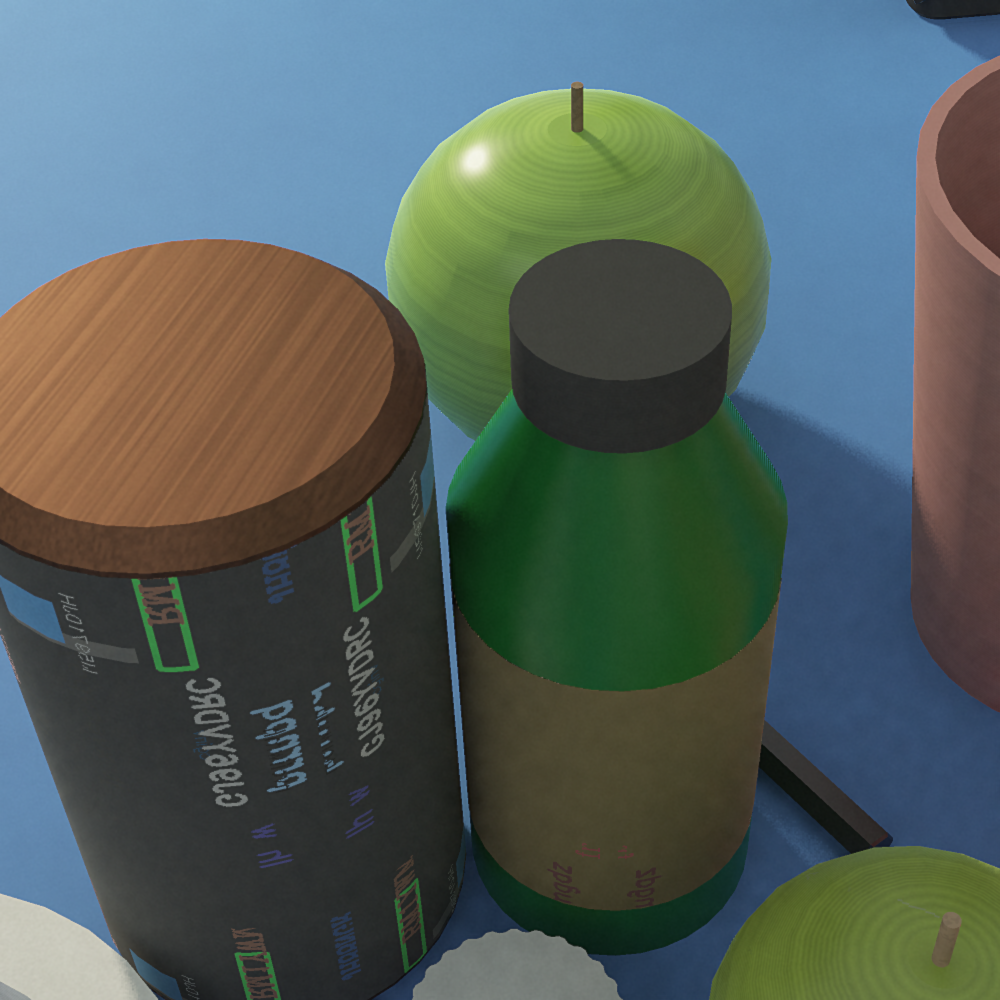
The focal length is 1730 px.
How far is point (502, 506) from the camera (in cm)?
24.5
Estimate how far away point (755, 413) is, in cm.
40.1
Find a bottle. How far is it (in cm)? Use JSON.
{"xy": [615, 604], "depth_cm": 24.1}
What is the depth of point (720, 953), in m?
0.30
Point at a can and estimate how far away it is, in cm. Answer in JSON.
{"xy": [234, 614], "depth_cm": 21.8}
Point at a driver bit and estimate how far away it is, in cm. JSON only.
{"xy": [819, 795], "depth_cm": 31.7}
